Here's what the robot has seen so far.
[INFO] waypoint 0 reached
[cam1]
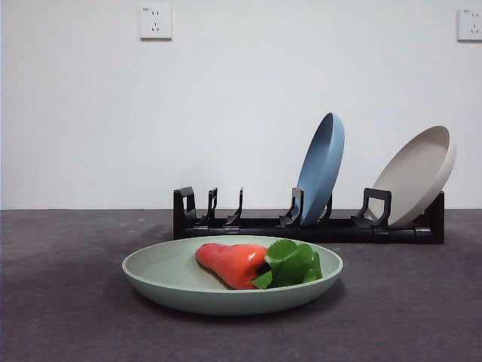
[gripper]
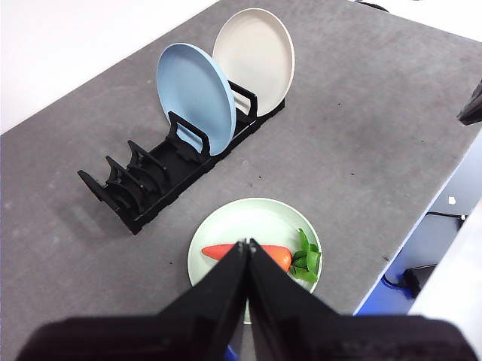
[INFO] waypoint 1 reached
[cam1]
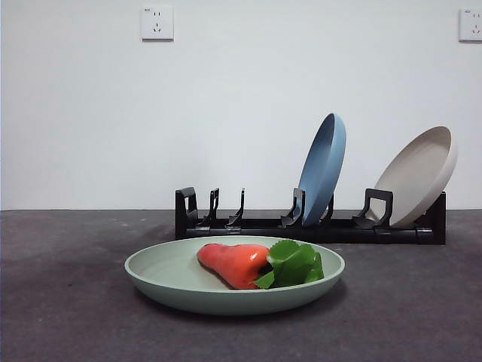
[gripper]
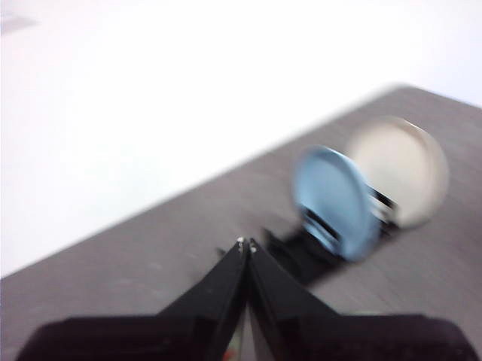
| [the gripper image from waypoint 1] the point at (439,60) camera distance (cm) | 120.0 |
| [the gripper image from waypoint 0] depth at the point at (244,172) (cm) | 63.8 |
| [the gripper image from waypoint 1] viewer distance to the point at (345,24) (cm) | 92.7 |
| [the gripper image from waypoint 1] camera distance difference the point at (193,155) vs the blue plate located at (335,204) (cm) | 23.4 |
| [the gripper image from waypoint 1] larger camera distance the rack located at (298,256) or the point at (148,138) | point at (148,138) |
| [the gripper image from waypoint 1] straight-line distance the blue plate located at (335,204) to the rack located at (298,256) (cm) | 12.8 |
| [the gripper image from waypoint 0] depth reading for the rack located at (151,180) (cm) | 61.8 |
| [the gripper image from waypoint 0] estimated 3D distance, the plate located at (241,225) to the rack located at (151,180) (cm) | 18.8 |
